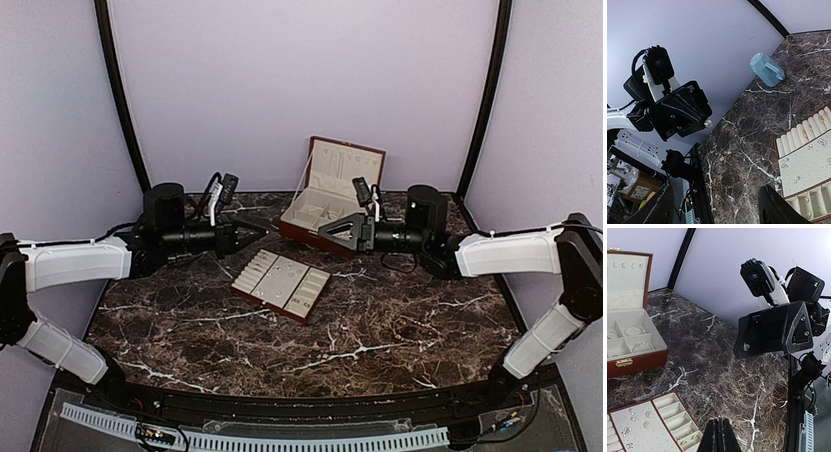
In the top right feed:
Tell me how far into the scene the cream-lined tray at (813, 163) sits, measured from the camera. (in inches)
About 9.6 in
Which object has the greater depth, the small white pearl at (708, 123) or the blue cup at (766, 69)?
The blue cup
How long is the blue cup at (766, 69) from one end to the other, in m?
About 0.125 m
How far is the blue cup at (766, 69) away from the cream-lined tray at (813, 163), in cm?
About 34.3 cm
